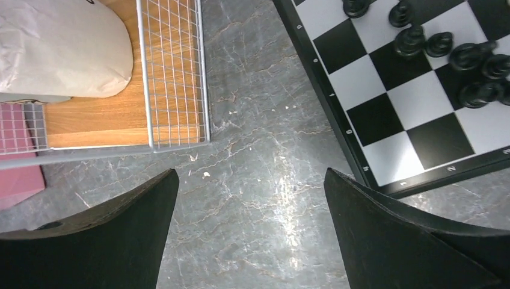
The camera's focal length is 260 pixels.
Question: Which direction, left or right, do you sweep the black pawn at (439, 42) to get it closer to the gripper, as the camera sees it?
A. right B. left
Answer: B

Question: With the least rotation, the arm should get the black pawn off the edge of the image. Should the camera yaw left or right?
A. left B. right
Answer: A

